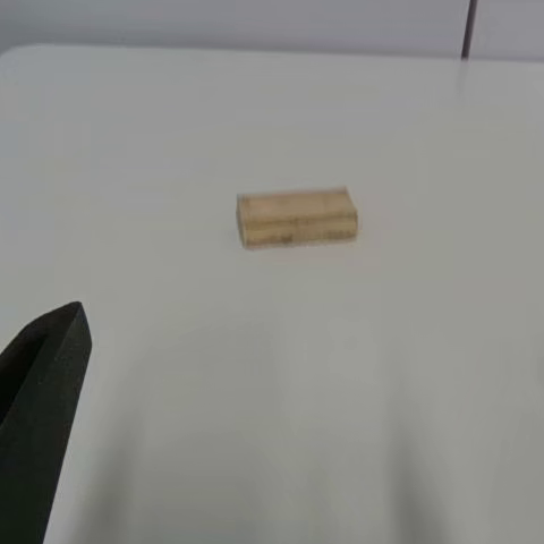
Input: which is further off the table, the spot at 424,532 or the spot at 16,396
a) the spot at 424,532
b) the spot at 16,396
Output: b
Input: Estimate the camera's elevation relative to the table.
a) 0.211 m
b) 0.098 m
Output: a
